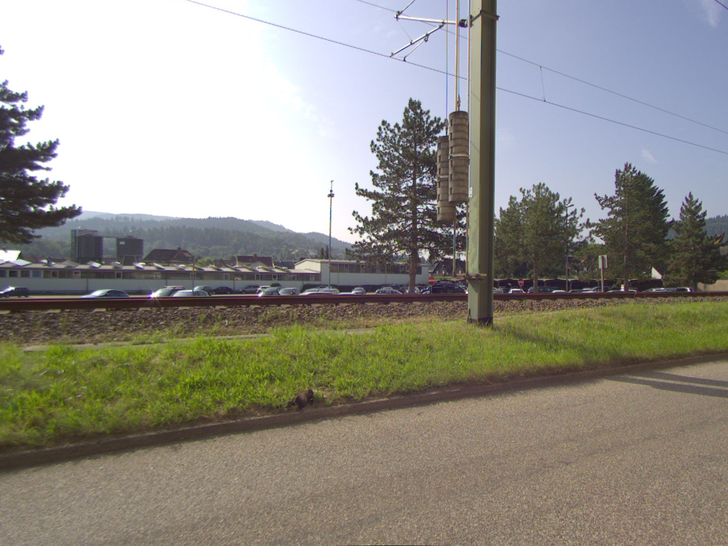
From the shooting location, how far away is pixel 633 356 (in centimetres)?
749

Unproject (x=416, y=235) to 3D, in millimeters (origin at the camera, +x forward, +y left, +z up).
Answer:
(30459, -3633, 2487)

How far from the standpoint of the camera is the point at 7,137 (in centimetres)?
1736

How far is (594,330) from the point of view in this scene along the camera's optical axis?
8.56 m

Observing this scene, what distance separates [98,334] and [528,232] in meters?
27.8

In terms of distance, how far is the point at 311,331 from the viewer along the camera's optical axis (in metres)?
6.64

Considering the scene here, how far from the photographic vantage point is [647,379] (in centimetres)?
643

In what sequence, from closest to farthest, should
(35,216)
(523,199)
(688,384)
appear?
(688,384) → (35,216) → (523,199)

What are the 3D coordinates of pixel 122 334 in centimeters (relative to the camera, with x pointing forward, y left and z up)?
(698, 361, -88)

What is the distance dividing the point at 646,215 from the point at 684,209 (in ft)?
35.7

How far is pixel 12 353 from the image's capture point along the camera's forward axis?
196 inches

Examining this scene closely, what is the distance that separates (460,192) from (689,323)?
6.74 metres

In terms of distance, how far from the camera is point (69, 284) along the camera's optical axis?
78631mm

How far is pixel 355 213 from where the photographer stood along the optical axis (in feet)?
104

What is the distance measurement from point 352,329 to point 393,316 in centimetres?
203

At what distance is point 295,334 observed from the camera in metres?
6.45

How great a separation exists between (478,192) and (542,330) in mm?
2883

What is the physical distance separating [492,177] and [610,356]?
391 cm

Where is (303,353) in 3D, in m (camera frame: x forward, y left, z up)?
(5.92, 0.78, -1.02)

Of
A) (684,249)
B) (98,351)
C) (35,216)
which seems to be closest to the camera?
(98,351)

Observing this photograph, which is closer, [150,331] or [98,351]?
[98,351]

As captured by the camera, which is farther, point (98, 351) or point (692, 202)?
point (692, 202)
